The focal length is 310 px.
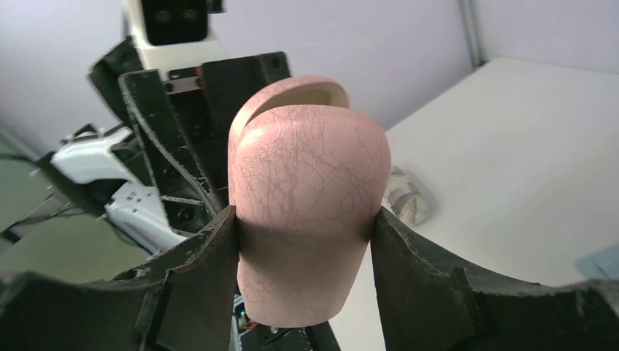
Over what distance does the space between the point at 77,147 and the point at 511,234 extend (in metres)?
0.622

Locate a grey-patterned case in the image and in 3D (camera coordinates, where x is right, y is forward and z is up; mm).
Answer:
(409, 196), at (173, 561, -37)

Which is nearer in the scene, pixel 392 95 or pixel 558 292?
pixel 558 292

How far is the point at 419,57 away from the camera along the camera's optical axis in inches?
32.52

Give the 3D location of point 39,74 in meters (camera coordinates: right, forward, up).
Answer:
(-0.508, 0.578, 0.189)

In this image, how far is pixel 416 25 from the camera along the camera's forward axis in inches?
30.90

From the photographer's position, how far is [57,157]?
0.429 meters

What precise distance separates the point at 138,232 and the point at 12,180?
0.254 m

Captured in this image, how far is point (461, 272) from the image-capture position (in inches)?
2.88

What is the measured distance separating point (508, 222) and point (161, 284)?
53.6cm

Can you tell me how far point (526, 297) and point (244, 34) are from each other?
730 mm

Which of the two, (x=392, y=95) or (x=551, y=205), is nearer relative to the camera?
(x=551, y=205)

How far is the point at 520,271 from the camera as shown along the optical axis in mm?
422

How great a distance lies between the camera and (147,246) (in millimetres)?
776

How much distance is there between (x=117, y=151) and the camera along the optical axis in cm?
33.7

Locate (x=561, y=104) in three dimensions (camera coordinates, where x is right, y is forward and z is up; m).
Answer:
(0.481, 0.599, 0.138)

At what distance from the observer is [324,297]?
5.71 inches

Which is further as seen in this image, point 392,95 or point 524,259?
point 392,95
